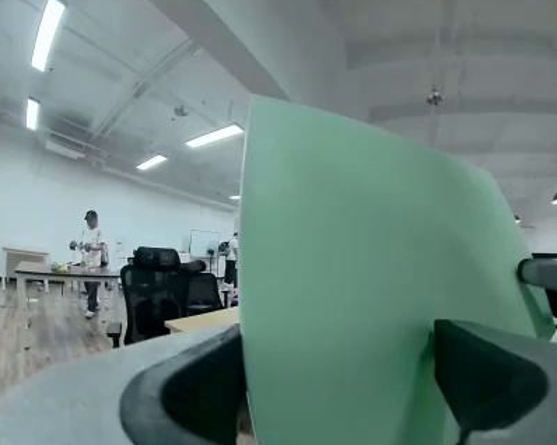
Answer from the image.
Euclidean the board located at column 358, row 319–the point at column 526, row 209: 8.73 meters.
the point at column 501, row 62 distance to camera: 1.34 meters.
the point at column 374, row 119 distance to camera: 3.41 meters.
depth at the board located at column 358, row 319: 0.10 meters.
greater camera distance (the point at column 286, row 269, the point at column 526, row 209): The point at column 526, row 209.
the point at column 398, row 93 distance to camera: 2.64 meters.
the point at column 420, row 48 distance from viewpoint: 1.73 meters.
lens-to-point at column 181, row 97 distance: 3.40 meters.
